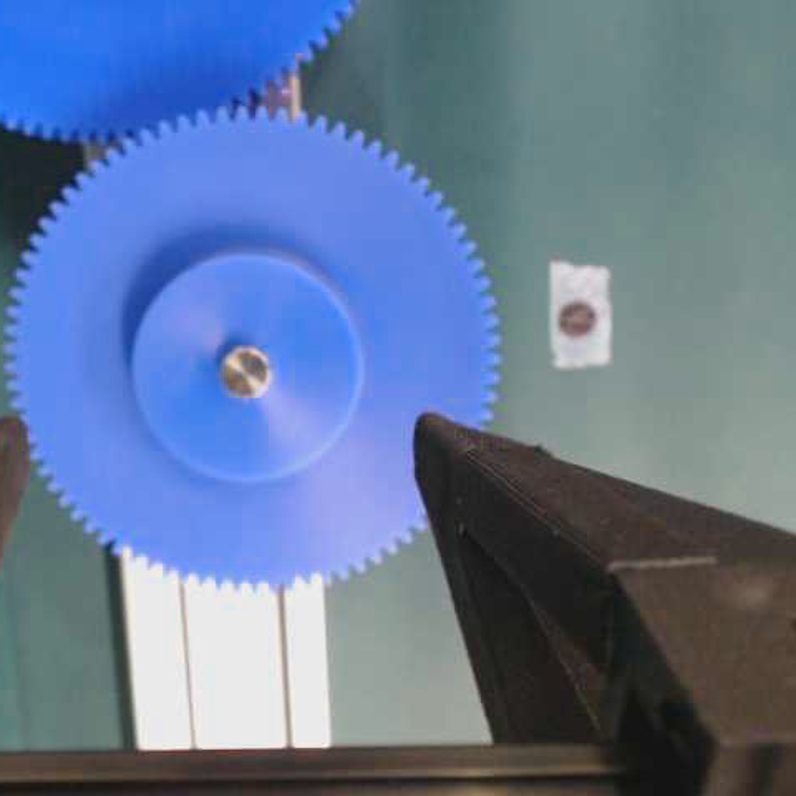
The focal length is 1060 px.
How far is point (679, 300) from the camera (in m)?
0.325
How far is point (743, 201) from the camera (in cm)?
31.8
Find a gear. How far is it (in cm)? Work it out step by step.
Position in the image: (247, 299)
Endpoints: (222, 580), (285, 118)
Span in pixels = sqrt((285 - 222)^2 + (580 - 118)^2) = 466 px
Real span: about 11.6 cm
Depth = focal length * real span / span in pixels = 1060 * 11.6 / 466 = 26.4 cm
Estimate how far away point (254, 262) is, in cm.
24.5
